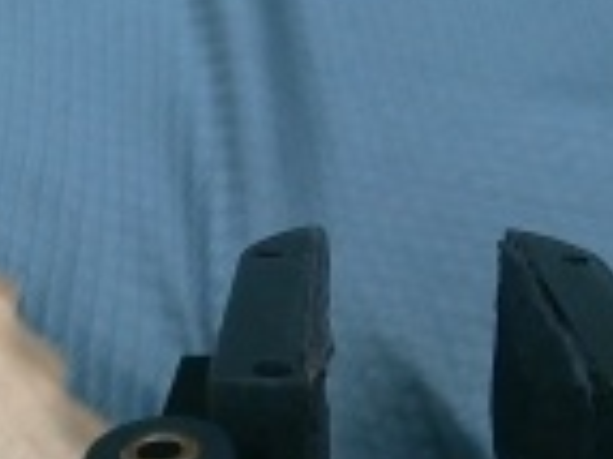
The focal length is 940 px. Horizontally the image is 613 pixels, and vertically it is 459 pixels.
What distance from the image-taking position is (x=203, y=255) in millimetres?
131

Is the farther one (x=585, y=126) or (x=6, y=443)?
(x=585, y=126)

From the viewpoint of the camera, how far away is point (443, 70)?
148 mm

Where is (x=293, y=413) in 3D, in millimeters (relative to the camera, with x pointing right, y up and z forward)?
(-1, -14, 72)

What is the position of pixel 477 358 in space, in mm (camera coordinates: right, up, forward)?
(23, -17, 122)

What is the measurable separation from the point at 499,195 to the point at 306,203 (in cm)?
2.8

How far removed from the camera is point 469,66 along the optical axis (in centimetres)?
14.9

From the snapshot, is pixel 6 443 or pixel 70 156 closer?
pixel 6 443

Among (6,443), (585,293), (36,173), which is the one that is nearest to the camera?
(585,293)

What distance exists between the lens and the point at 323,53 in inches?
5.94

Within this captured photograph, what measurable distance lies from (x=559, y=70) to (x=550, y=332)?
7.8 centimetres

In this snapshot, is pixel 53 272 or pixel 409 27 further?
pixel 409 27

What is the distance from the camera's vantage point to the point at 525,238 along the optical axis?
9.6 cm

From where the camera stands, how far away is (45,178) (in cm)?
13.9

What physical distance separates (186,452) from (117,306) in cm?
6.1

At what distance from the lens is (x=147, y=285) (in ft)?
0.42

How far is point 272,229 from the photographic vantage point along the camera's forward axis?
0.13 metres

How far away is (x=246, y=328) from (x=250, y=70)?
0.254 feet

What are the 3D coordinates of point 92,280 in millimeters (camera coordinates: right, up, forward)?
(-29, -7, 130)

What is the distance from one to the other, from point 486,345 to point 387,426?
0.058 feet

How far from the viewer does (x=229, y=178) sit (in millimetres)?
138

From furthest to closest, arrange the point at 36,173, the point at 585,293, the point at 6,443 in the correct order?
the point at 36,173
the point at 6,443
the point at 585,293
